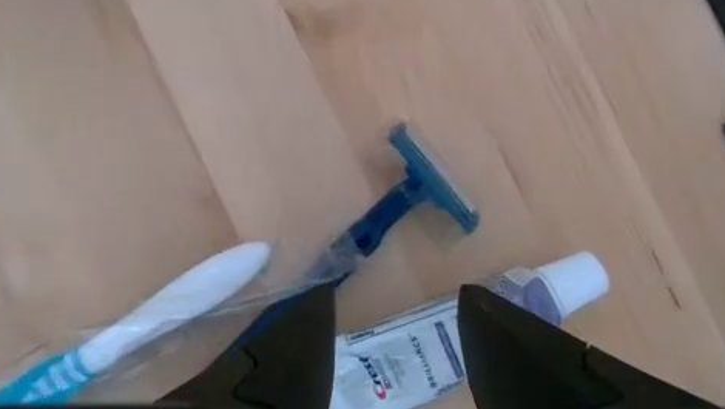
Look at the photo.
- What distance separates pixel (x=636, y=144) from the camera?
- 0.185 meters
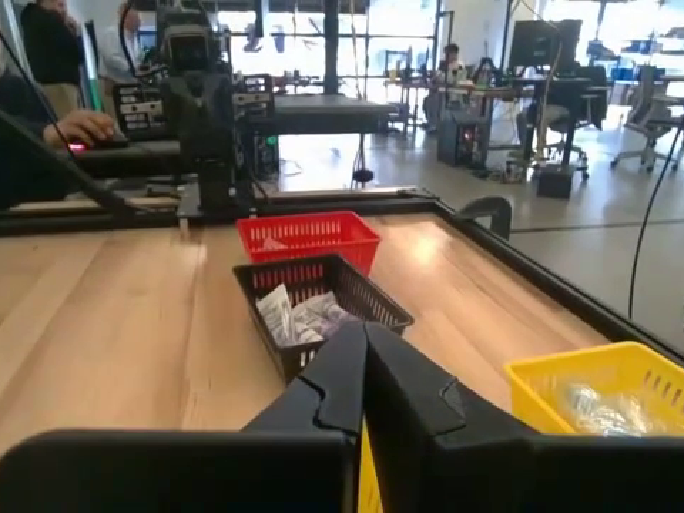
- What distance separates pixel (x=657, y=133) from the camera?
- 4.489 meters
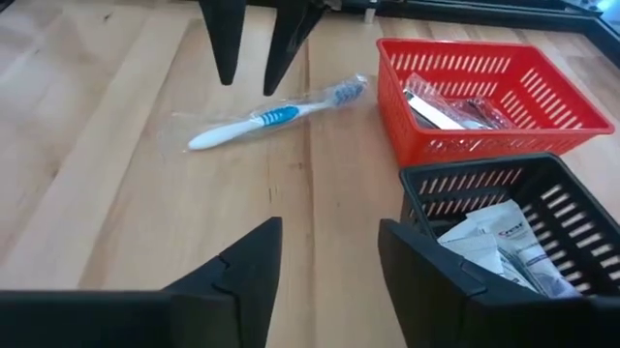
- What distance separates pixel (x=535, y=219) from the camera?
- 0.212 meters
